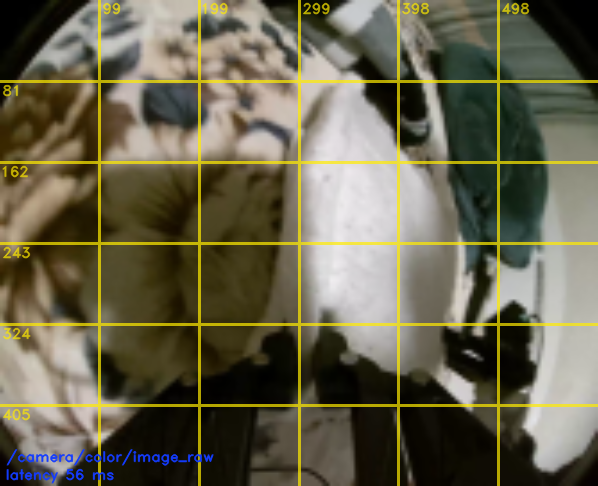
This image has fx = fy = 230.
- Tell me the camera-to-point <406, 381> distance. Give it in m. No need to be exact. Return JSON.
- {"value_m": 0.07}
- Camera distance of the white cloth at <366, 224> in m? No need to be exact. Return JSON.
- {"value_m": 0.17}
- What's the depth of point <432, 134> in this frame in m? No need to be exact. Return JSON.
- {"value_m": 0.35}
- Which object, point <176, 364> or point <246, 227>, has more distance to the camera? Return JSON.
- {"value": "point <246, 227>"}
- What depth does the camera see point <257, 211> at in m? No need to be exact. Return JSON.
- {"value_m": 0.13}
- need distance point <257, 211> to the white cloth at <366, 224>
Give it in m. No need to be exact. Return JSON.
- {"value_m": 0.08}
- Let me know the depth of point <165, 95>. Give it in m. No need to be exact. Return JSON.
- {"value_m": 0.09}
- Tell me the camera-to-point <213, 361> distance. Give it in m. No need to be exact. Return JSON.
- {"value_m": 0.11}
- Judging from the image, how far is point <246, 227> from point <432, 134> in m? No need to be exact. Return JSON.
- {"value_m": 0.42}
